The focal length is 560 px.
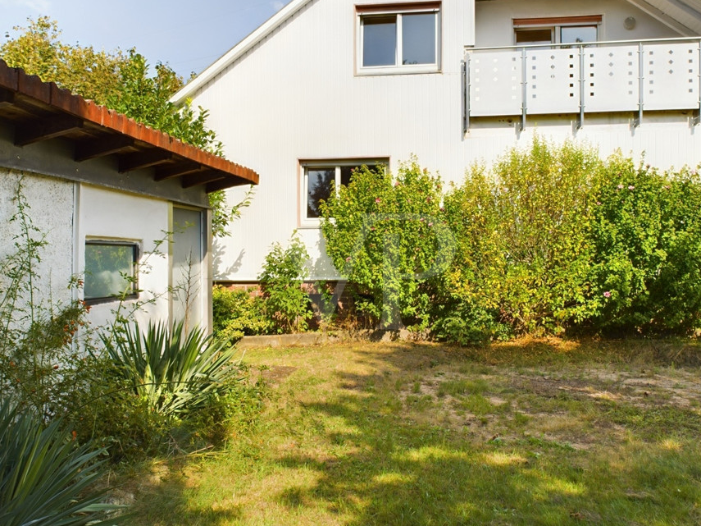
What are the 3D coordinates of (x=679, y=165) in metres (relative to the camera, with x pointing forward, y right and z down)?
(11.23, 6.66, -1.97)

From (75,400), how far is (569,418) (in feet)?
15.6

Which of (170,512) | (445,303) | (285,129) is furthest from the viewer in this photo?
(285,129)

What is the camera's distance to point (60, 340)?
4.39 meters

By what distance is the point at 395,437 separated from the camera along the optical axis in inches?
213

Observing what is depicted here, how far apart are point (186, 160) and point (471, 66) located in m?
7.32

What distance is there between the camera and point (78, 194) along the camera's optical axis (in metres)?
5.42

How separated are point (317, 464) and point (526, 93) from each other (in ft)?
30.8

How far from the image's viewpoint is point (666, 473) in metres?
4.41

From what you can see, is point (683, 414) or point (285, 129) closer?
point (683, 414)

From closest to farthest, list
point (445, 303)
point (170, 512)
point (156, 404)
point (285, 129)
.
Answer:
point (170, 512) → point (156, 404) → point (445, 303) → point (285, 129)

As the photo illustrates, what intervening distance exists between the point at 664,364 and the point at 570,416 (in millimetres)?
3412

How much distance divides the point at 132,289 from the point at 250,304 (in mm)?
4440

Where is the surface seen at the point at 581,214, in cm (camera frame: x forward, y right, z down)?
(940, 391, -81)

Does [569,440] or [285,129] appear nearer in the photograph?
[569,440]

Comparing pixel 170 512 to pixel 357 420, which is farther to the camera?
pixel 357 420

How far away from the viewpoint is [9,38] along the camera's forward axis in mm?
24297

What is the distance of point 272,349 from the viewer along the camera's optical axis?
10.4 metres

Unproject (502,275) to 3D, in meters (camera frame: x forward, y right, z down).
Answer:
(9.25, 2.53, 0.21)

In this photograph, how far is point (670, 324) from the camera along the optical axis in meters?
9.53

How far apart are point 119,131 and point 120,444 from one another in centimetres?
262

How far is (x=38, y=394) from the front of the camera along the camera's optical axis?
3.90 meters

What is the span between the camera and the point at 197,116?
12514 millimetres
